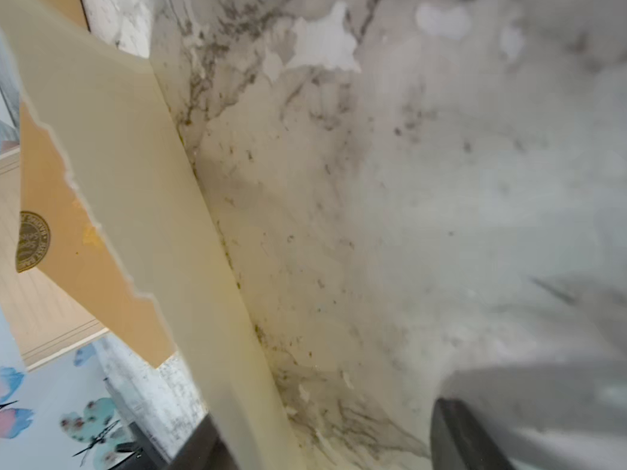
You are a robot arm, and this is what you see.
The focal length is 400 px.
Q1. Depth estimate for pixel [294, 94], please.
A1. About 97 mm

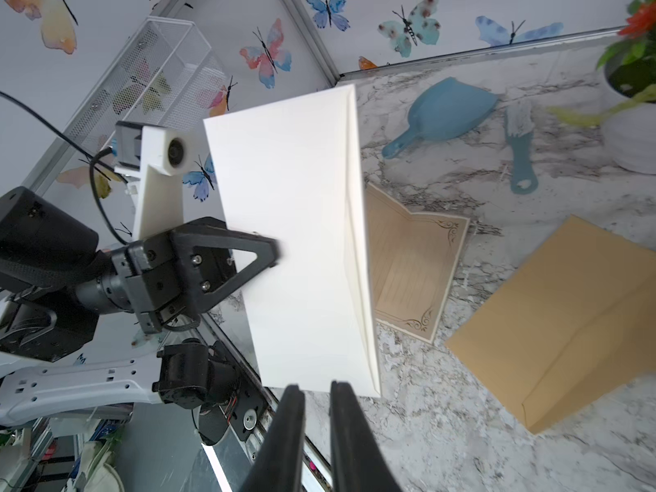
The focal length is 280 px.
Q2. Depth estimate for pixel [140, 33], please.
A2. About 488 mm

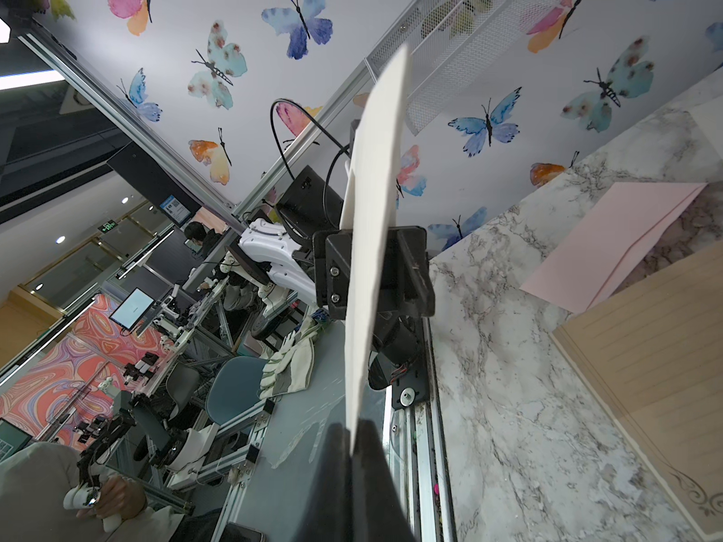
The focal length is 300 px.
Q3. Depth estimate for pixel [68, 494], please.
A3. About 725 mm

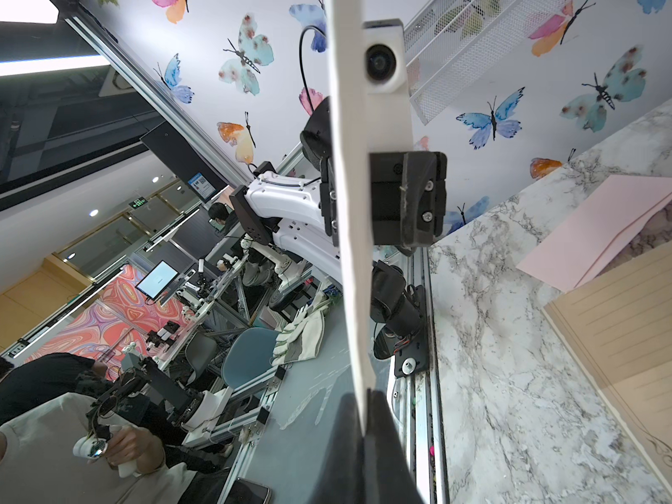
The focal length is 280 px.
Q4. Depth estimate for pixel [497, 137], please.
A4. About 638 mm

